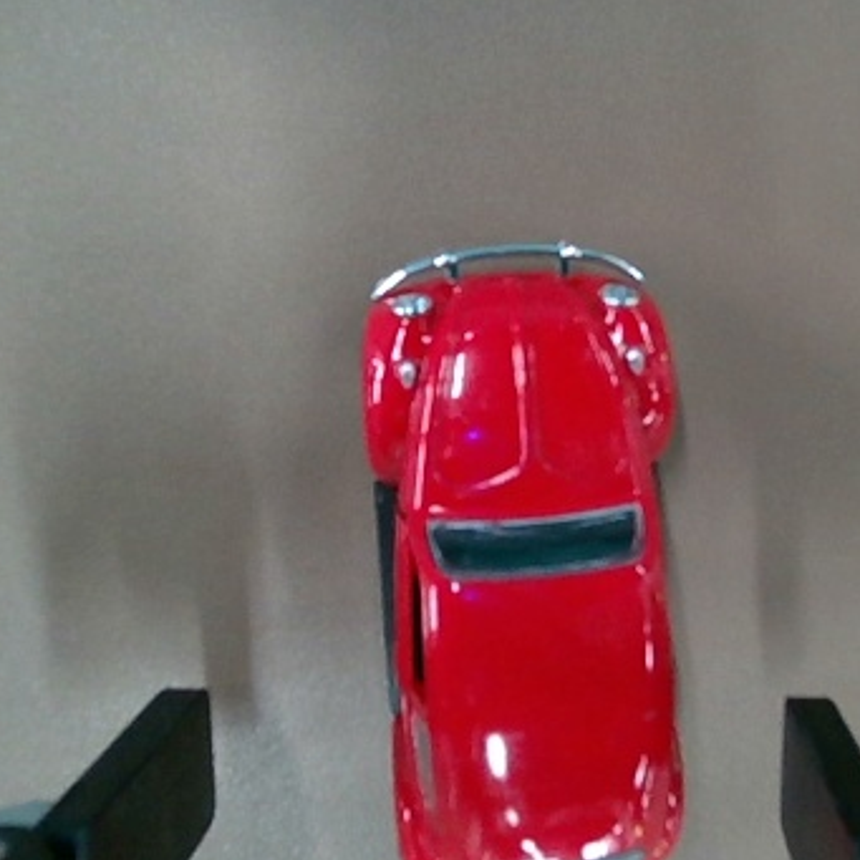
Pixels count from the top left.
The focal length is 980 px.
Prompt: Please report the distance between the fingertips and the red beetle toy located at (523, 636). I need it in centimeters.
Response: 4.1 cm

